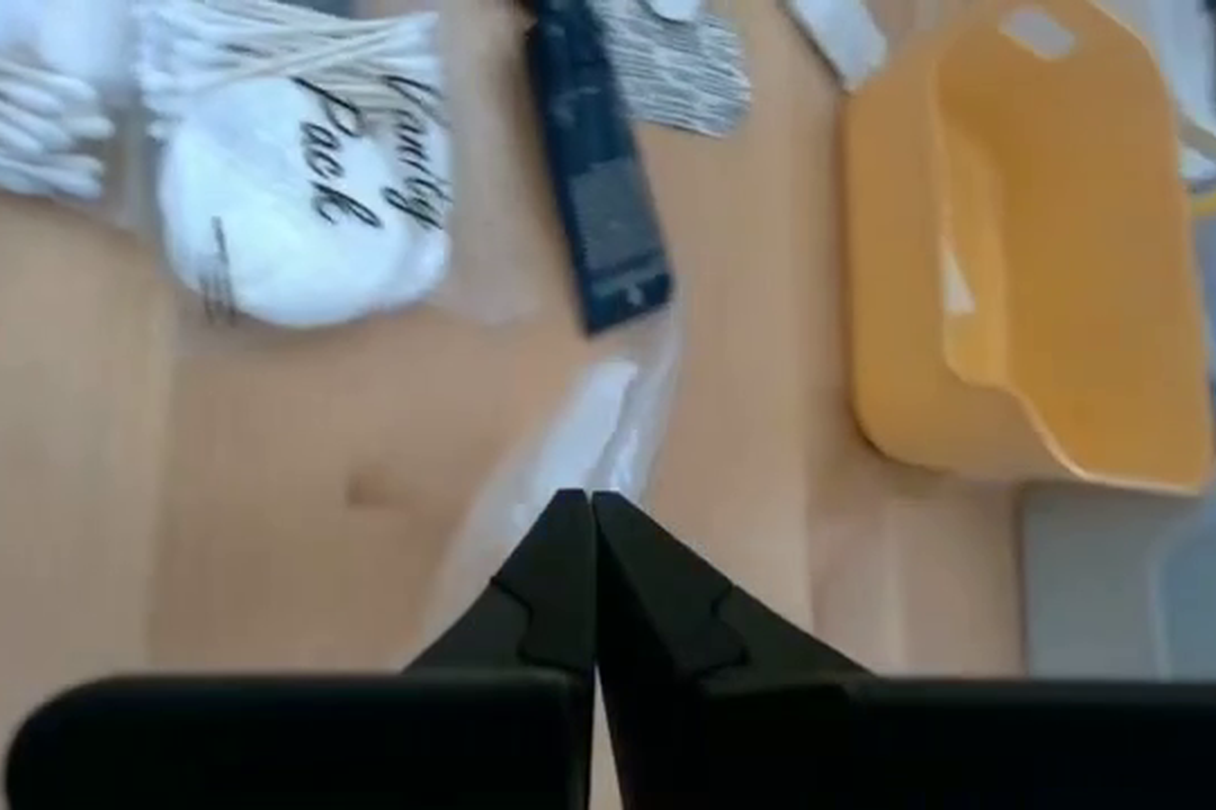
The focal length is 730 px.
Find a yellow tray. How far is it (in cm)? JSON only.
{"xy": [1014, 271], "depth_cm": 37.2}
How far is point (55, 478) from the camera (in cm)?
17.0
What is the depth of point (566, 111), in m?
0.235
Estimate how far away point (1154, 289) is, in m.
0.324
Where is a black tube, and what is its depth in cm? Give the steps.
Location: (597, 169)
Opposite edges: (550, 170), (636, 151)
Apparent span = sqrt((636 - 550)^2 + (170 - 151)^2) = 88 px
Real span ≈ 3.0 cm
Depth = focal length * real span / apparent span = 730 * 3.0 / 88 = 24.9 cm
